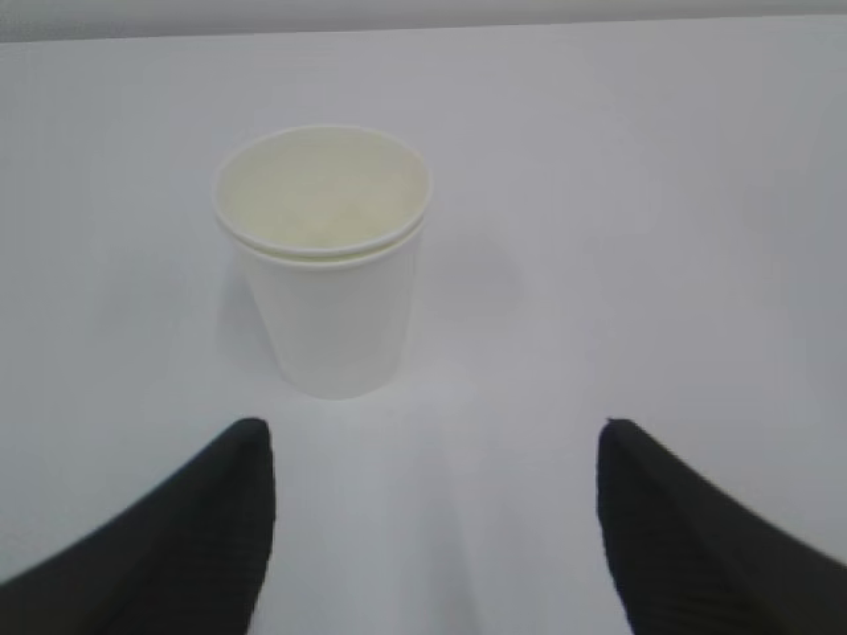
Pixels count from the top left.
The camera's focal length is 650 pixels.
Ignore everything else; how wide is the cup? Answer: 66 mm
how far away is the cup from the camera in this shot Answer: 253 mm
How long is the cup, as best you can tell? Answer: 106 mm
